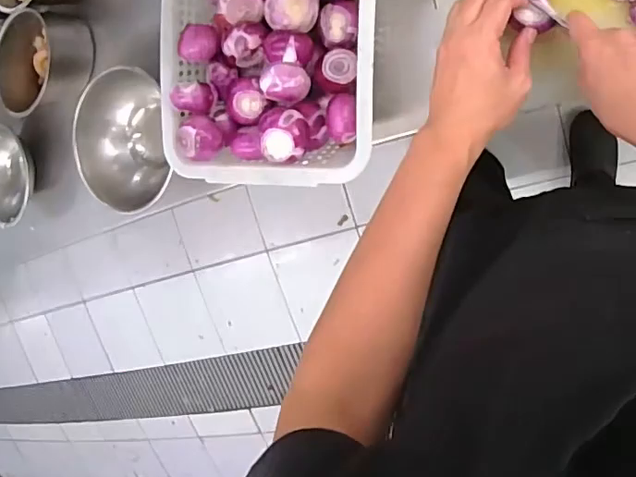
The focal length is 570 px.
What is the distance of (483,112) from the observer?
0.439 meters

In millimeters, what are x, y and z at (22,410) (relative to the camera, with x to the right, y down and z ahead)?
(-1764, 923, 2822)

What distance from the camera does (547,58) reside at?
49.4 centimetres

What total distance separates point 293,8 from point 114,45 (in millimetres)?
333

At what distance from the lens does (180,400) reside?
212.4 centimetres

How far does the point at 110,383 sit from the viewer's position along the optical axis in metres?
2.303

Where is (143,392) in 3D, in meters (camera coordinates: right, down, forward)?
(-0.754, 0.611, 2.224)

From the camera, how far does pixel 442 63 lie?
455mm

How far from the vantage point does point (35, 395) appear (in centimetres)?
262.5

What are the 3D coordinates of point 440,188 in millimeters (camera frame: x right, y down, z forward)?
(96, -39, 441)

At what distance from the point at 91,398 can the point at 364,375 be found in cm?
237.4

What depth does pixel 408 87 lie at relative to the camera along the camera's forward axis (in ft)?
1.907

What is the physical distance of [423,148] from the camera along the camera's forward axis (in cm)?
45.0

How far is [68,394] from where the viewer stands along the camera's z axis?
244.4cm
